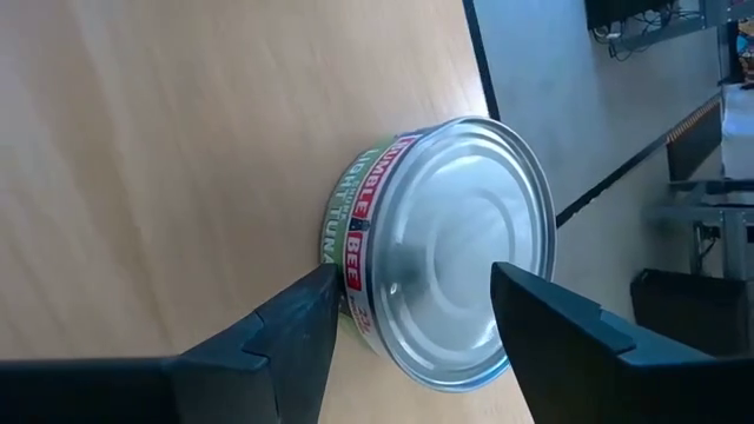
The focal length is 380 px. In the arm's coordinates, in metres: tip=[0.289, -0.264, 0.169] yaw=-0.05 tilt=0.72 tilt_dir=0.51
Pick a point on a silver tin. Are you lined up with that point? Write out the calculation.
Silver tin: at (442, 254)
Going straight down, the gripper lands at: (410, 276)
Error right in the picture: about 0.012 m
Error up in the picture: about 0.006 m
Picture right, in the arm's axes = (cos(yaw), sin(yaw)) = (cos(-0.05), sin(-0.05)) = (0.999, -0.050)
Picture up, in the arm's axes = (-sin(yaw), cos(yaw)) = (0.050, 0.999)
Move = error right * picture right + error up * picture up = 0.012 * (0.999, -0.050) + 0.006 * (0.050, 0.999) = (0.012, 0.005) m
New position = tip + move = (0.289, -0.264) + (0.012, 0.005) = (0.301, -0.259) m
Length of the move = sqrt(0.012^2 + 0.005^2) = 0.013 m
Lined up (within 0.02 m)? 0.013 < 0.02, so yes
